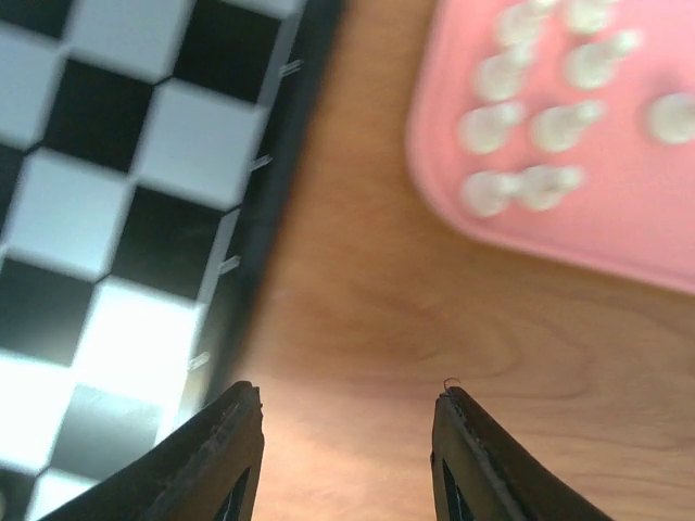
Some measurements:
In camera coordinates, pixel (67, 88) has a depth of 0.13 m.
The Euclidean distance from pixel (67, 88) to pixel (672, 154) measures 0.21 m.
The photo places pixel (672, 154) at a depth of 0.15 m.
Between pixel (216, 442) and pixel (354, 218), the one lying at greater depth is pixel (354, 218).
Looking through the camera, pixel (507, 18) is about 0.15 m away.
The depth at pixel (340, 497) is 0.15 m.
